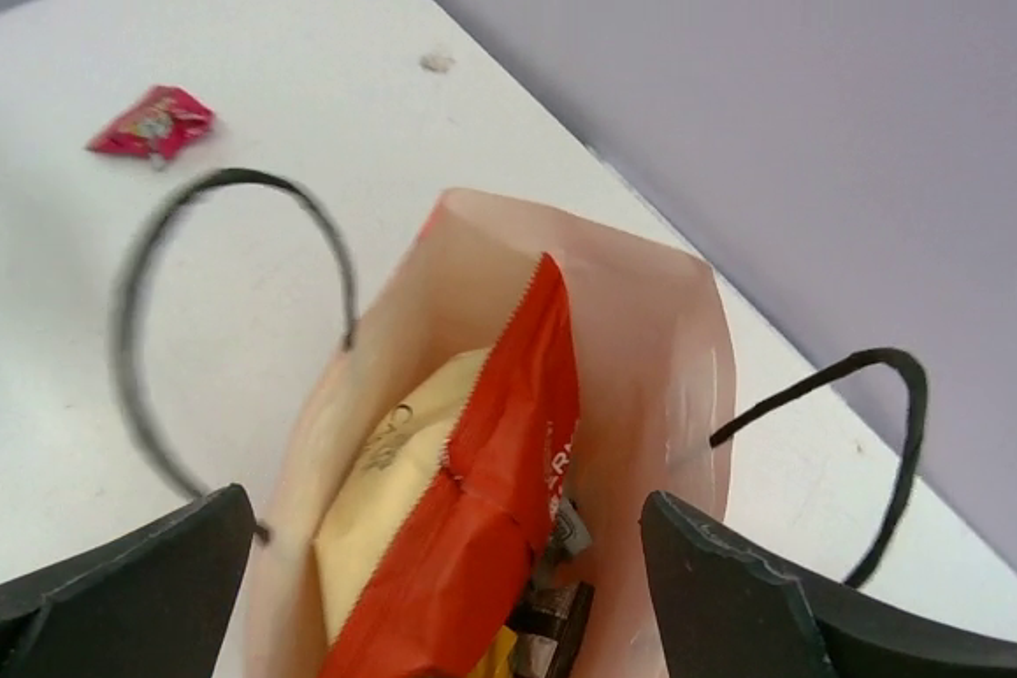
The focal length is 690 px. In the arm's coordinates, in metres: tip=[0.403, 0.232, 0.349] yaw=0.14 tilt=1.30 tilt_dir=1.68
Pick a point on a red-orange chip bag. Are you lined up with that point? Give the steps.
Red-orange chip bag: at (445, 585)
Going straight down, the gripper lands at: (426, 589)
Gap right in the picture ≈ 0.006 m
Gap up in the picture ≈ 0.002 m
Picture right, in the arm's axes = (cos(yaw), sin(yaw)) = (cos(0.14), sin(0.14)) = (0.990, 0.140)
Picture up, in the arm's axes = (-sin(yaw), cos(yaw)) = (-0.140, 0.990)
Move = gap right * picture right + gap up * picture up = 0.006 * (0.990, 0.140) + 0.002 * (-0.140, 0.990) = (0.006, 0.003) m
Target = tip + move = (0.403, 0.232) + (0.006, 0.003) = (0.409, 0.235) m
Distance to move = sqrt(0.006^2 + 0.003^2) = 0.007 m
Lined up (within 0.02 m)? 0.007 < 0.02, so yes
